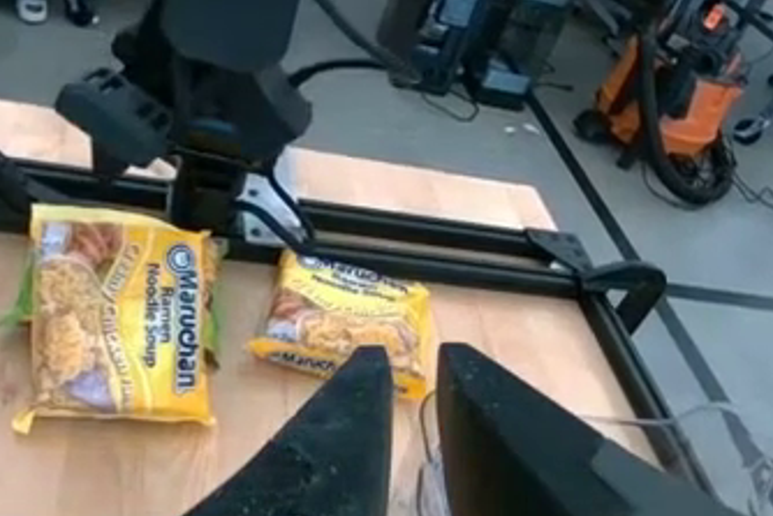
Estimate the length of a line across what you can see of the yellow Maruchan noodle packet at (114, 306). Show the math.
Actual span ≈ 13.5 cm
Edge pixels: (113, 414), (116, 210)
Apparent span = √((116 - 113)² + (414 - 210)²) = 204 px
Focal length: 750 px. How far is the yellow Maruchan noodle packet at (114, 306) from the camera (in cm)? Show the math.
Depth = focal length · actual span / apparent span = 750 · 13.5 / 204 = 49.6 cm
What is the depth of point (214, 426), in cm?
49.5
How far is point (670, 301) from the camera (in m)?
2.32
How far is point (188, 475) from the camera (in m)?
0.46
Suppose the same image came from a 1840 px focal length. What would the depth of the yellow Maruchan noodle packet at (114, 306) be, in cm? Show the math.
Depth = focal length · actual span / apparent span = 1840 · 13.5 / 204 = 121.8 cm
